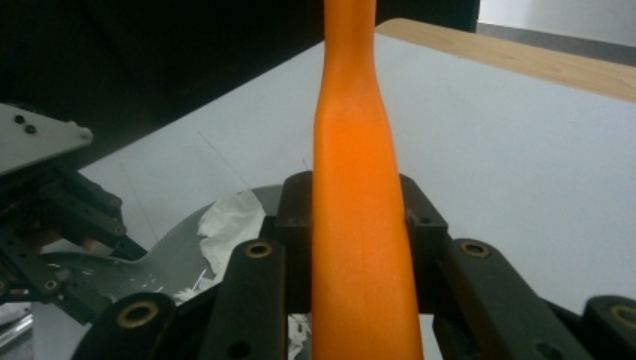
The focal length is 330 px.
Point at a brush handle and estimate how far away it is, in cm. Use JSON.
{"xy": [357, 218], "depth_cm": 7.8}
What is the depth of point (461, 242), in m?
0.074
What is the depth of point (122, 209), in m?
0.322
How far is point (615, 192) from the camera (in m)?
0.232
